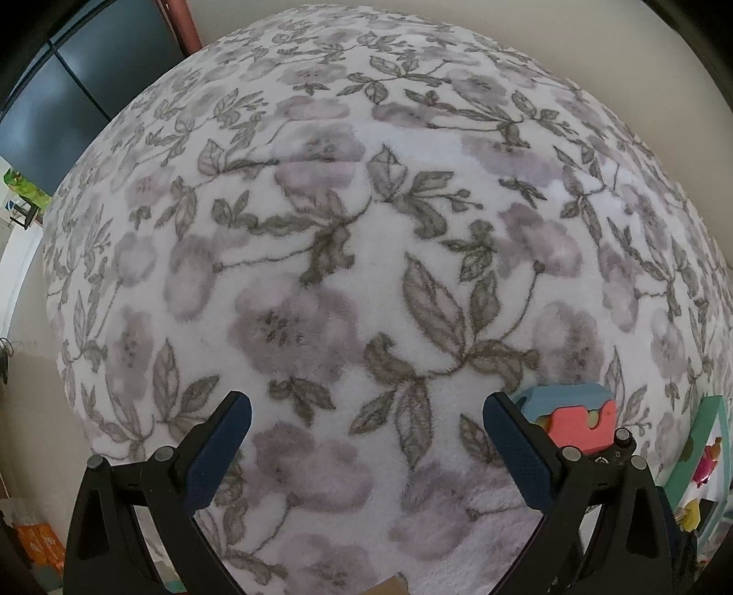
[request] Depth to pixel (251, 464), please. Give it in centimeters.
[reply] 13.0 centimeters
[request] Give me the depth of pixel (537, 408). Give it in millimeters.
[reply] 113 millimeters
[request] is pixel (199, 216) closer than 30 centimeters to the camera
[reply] yes
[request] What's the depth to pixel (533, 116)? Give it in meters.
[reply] 0.181 meters
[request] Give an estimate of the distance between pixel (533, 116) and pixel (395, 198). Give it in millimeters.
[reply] 184 millimeters
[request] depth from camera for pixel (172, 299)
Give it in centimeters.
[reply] 15.5 centimeters
